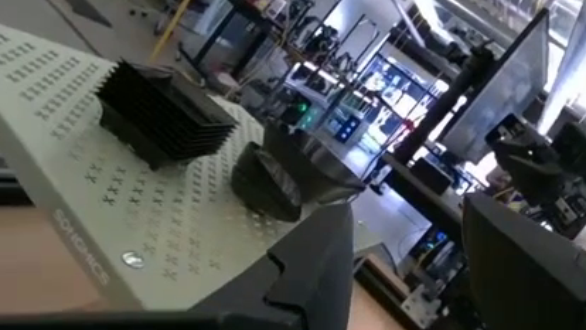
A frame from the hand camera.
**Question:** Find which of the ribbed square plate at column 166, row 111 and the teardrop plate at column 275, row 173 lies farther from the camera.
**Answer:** the teardrop plate

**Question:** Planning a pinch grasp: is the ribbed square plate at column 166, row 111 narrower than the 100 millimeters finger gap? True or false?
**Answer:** true

